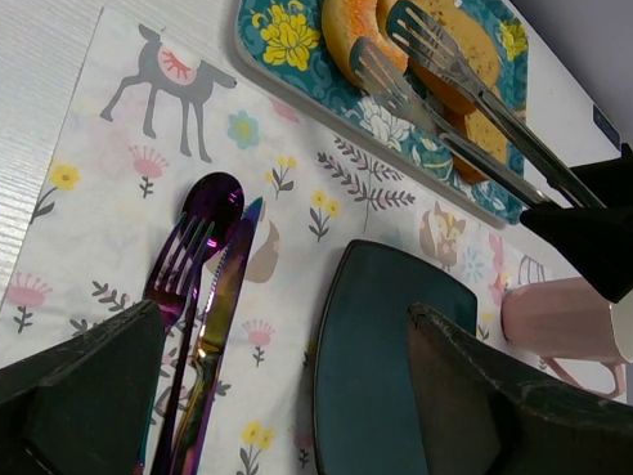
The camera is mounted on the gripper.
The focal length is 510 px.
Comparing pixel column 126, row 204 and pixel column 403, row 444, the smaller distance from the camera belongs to pixel column 126, row 204.
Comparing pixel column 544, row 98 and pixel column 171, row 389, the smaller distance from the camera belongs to pixel column 171, row 389.
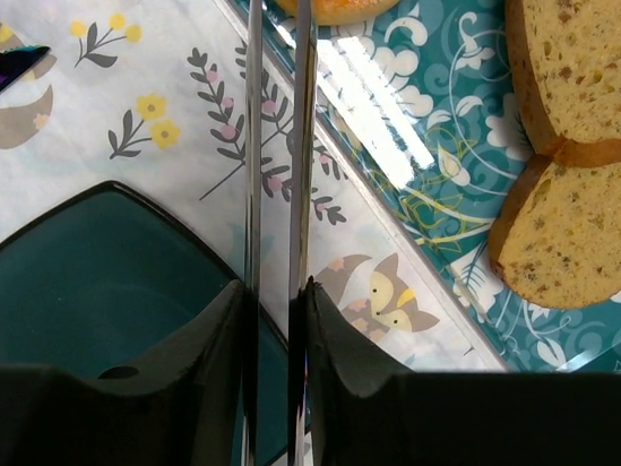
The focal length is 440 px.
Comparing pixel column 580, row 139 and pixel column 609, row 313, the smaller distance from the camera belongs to pixel column 580, row 139.
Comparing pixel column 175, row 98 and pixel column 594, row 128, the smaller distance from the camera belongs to pixel column 594, row 128.
